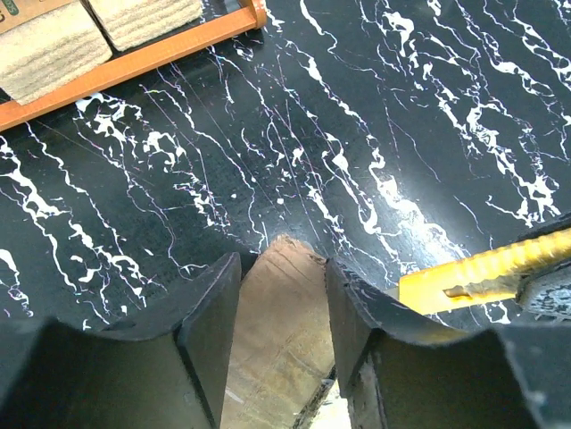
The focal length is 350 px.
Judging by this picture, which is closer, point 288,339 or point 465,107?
point 288,339

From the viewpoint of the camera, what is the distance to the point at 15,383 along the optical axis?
31 mm

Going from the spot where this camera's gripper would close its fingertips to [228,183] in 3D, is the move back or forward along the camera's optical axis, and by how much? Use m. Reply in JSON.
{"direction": "forward", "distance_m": 0.217}

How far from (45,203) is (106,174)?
6.5 centimetres

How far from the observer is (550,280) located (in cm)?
10.1

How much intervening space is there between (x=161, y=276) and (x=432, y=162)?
0.319 m

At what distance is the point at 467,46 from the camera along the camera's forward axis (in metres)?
0.419

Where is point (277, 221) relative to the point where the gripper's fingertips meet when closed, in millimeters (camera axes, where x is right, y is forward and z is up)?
(-7, 218, 16)

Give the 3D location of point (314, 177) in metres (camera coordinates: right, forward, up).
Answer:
(0.030, 0.377, 0.044)

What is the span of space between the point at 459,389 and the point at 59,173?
1.316 feet

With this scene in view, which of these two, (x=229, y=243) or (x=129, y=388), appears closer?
(x=129, y=388)

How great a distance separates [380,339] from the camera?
0.068 m

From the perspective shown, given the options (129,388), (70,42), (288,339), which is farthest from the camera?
(70,42)

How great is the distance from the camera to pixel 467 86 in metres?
0.413

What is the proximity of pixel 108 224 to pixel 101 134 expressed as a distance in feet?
0.311

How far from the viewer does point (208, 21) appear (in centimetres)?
38.5

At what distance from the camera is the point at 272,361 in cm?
14.4

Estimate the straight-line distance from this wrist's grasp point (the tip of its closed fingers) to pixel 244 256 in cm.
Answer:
21.5

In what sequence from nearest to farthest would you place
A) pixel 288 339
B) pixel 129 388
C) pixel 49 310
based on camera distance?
1. pixel 129 388
2. pixel 288 339
3. pixel 49 310

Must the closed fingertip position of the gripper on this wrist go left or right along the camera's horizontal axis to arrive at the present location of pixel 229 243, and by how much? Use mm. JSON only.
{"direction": "left", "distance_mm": 57}

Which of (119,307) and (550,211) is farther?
(550,211)

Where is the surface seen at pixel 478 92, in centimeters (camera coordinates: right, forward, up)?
(23.0, 41.3, 15.0)

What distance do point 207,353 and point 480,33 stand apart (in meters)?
0.497

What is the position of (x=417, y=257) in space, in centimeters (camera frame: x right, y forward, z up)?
(14.3, 37.9, -4.4)

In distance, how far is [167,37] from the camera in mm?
358

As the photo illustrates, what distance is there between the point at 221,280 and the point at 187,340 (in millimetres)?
40

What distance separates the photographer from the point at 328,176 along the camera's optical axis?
0.379 metres
